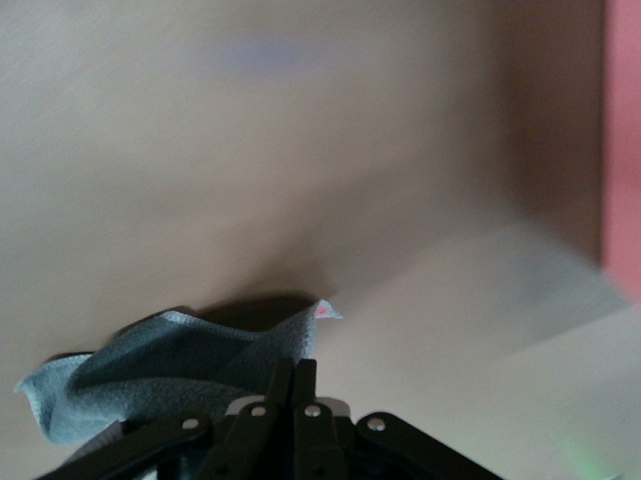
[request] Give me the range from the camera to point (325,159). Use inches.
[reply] 7.8 in
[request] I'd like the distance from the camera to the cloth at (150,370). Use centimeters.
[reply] 22.7 cm
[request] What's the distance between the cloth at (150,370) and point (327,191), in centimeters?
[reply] 14.7 cm
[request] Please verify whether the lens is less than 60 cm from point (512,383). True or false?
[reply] true
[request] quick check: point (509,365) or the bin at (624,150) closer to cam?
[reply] the bin at (624,150)
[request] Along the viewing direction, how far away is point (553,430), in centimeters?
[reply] 36.8 cm
